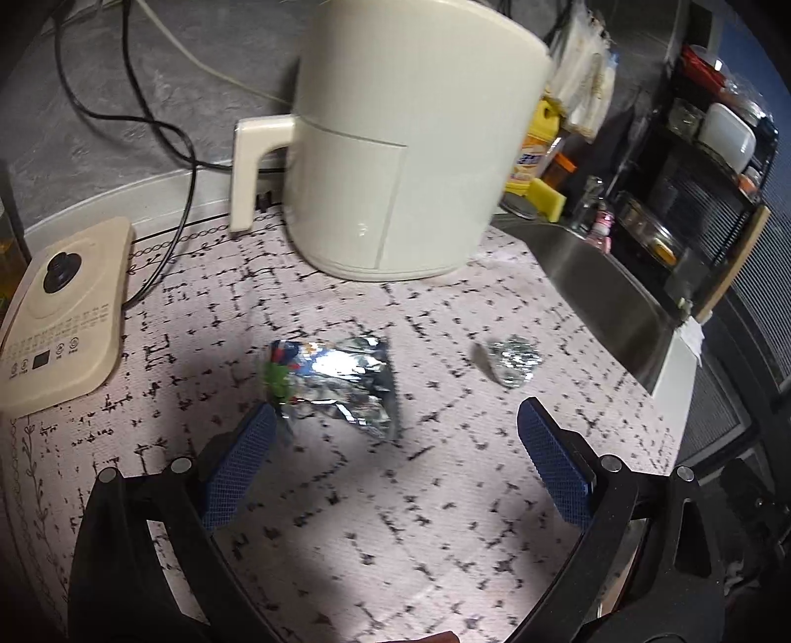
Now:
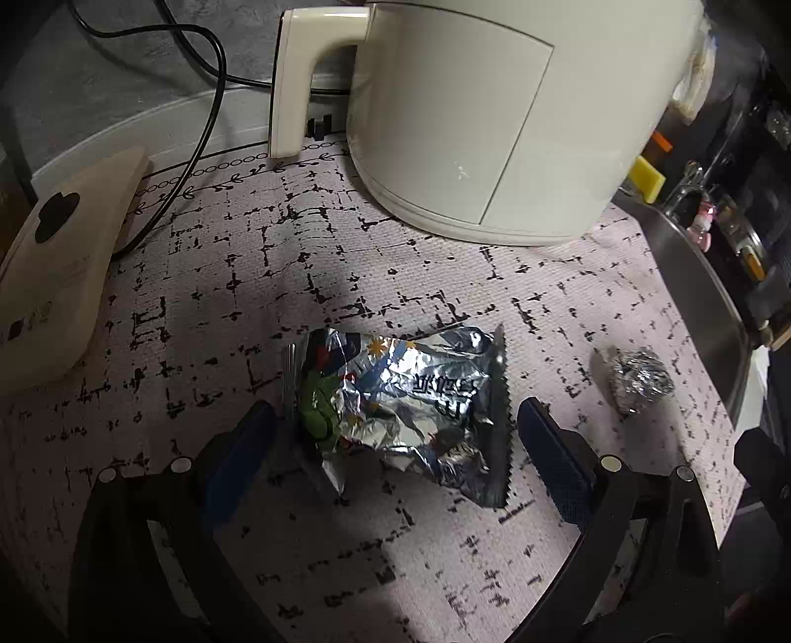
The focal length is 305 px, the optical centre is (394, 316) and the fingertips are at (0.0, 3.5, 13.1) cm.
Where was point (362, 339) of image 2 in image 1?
[301, 346]
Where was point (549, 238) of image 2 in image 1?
[433, 271]
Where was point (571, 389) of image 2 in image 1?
[455, 372]
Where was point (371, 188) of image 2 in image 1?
[302, 251]
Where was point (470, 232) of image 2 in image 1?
[372, 275]
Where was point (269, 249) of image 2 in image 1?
[237, 298]
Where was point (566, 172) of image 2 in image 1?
[433, 224]
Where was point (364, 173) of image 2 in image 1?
[296, 240]
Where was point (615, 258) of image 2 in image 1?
[500, 276]
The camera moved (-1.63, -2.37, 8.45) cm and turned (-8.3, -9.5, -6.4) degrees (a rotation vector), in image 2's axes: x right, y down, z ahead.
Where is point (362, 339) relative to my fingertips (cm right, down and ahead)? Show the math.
Match in image 1: (301, 346)
Lens distortion: small
With the camera's turn undone = (301, 346) rotated by (8.3, 9.5, 6.4) degrees = (354, 294)
Shift in y = 294 - 339 = -45 px
Pixels from centre = 294 - 316 = -22 px
Depth = (focal length · move down - pixels from centre · move ahead) / shift = (305 · (-2.37) - (-22) · 8.45) / (-45) = (-722.85 - (-185.9)) / (-45) = -536.95 / (-45) = 11.9 cm
Right of the camera = (x - centre x) · depth / focal length = (362 - 394) · 11.9 / 305 = -1.2 cm
Down from the camera = (y - centre y) · depth / focal length = (339 - 316) · 11.9 / 305 = 0.9 cm
From the fingertips = (right, down, depth) - fingertips = (-1.2, 0.9, 11.9) - (0.0, 3.5, 13.1) = (-1.2, -2.6, -1.2) cm
Would the fingertips close on that exact spot? no
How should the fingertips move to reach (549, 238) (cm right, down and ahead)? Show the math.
Match in image 1: (433, 271)
Lens distortion: too large to triangulate
Depth by eye ≈ 18.6 cm
Right of the camera ≈ 10.6 cm
Down from the camera ≈ -5.4 cm
From the fingertips = (right, down, depth) - fingertips = (10.6, -5.4, 18.6) - (0.0, 3.5, 13.1) = (10.6, -8.9, 5.5) cm
Would the fingertips close on that exact spot? no
